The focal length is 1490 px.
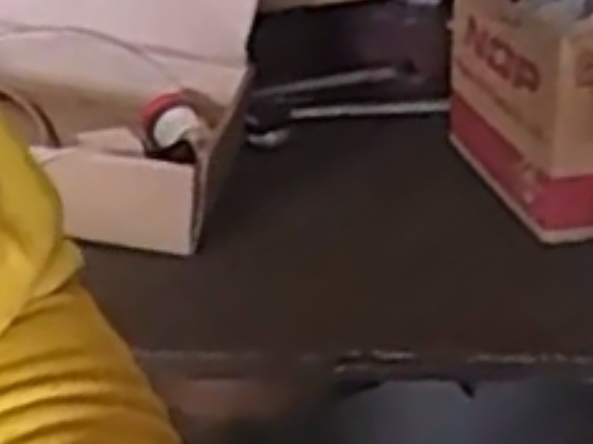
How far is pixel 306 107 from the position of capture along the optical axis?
1.264 meters

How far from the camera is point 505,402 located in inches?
55.67

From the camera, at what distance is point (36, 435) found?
27.0 centimetres

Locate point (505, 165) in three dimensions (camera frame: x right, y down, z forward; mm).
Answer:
(150, -40, 1073)

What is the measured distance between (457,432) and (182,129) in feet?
1.675

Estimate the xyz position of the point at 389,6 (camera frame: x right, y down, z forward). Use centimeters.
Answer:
(7.8, -18.0, 126.1)

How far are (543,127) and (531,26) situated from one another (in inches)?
2.69

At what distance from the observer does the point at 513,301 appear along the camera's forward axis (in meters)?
1.031

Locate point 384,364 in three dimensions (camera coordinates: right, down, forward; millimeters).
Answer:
(52, 85, 884)

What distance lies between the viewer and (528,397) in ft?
4.570

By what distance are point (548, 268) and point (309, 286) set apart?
0.203m

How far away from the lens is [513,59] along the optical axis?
3.359 ft

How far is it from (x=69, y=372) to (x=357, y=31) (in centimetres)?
101.9

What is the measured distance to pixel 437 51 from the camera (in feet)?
3.979

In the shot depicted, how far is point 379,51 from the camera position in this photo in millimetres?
1269

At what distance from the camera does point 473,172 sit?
1.115 m
